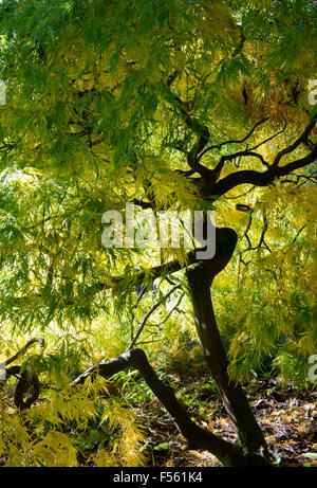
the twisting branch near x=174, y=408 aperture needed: 0.06 m
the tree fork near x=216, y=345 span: 0.94 m
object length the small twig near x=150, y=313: 0.35 m
